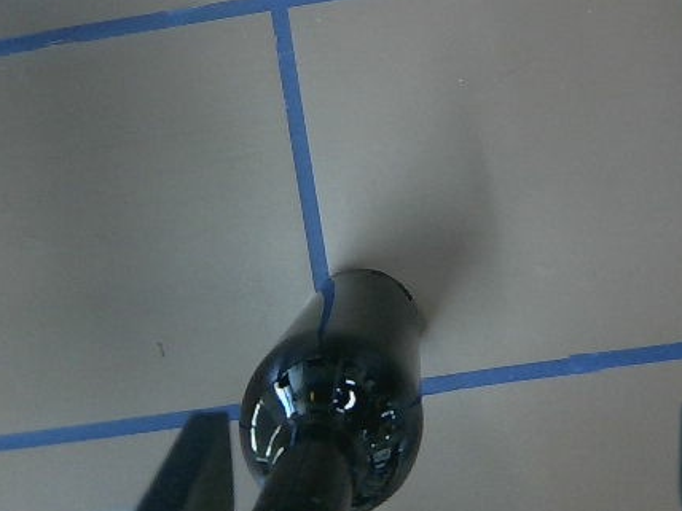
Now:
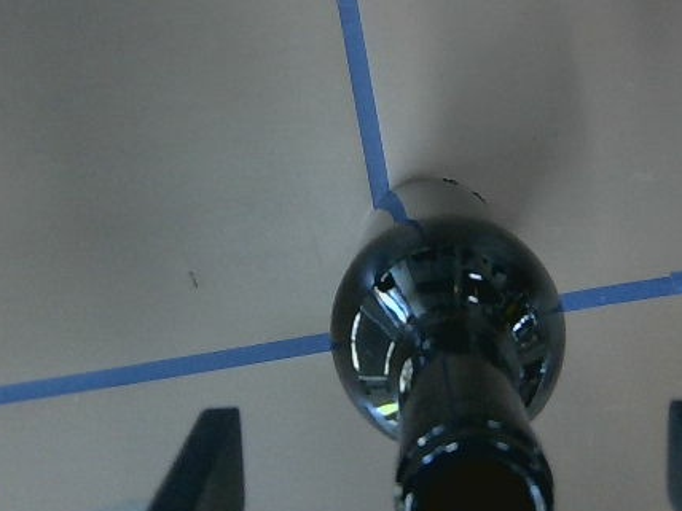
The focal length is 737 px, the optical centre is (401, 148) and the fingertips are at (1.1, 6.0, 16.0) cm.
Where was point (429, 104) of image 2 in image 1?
[363, 206]
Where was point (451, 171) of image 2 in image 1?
[381, 263]
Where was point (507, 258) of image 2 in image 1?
[378, 368]
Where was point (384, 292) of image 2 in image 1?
[281, 388]
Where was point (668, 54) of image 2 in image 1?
[567, 168]
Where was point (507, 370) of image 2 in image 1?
[353, 463]
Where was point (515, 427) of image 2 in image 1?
out of view
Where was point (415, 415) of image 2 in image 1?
[261, 499]
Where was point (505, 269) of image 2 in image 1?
[375, 377]
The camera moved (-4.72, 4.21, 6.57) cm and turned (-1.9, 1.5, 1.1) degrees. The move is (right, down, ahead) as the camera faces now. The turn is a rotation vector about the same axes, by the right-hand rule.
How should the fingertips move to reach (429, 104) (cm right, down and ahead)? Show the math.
In image 1: (363, 206)
Lens distortion: small
Without the rotation = (363, 206) rotated by (1.9, -1.5, -1.1) degrees = (345, 182)
Parallax in x = 345 - 429 = -84 px
Pixels from centre = 345 - 401 = -56 px
Depth = (focal length · move right - pixels from centre · move ahead) / parallax = (737 · (-4.72) - (-56) · 6.57) / (-84) = (-3478.64 - (-367.92)) / (-84) = -3110.72 / (-84) = 37.0 cm
Right of the camera = (x - centre x) · depth / focal length = (429 - 401) · 37.0 / 737 = 1.4 cm
Down from the camera = (y - centre y) · depth / focal length = (104 - 148) · 37.0 / 737 = -2.2 cm
From the fingertips = (right, down, depth) - fingertips = (1.4, -2.2, 37.0) - (1.1, 6.0, 16.0) = (0.3, -8.2, 21.0) cm
Between the fingers? no
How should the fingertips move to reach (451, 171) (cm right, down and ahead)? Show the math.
In image 1: (381, 263)
Lens distortion: small
Without the rotation = (381, 263) rotated by (1.9, -1.5, -1.1) degrees = (364, 239)
Parallax in x = 364 - 451 = -87 px
Pixels from centre = 364 - 401 = -37 px
Depth = (focal length · move right - pixels from centre · move ahead) / parallax = (737 · (-4.72) - (-37) · 6.57) / (-87) = (-3478.64 - (-243.09)) / (-87) = -3235.55 / (-87) = 37.2 cm
Right of the camera = (x - centre x) · depth / focal length = (451 - 401) · 37.2 / 737 = 2.5 cm
Down from the camera = (y - centre y) · depth / focal length = (171 - 148) · 37.2 / 737 = 1.2 cm
From the fingertips = (right, down, depth) - fingertips = (2.5, 1.2, 37.2) - (1.1, 6.0, 16.0) = (1.4, -4.8, 21.2) cm
Between the fingers? no
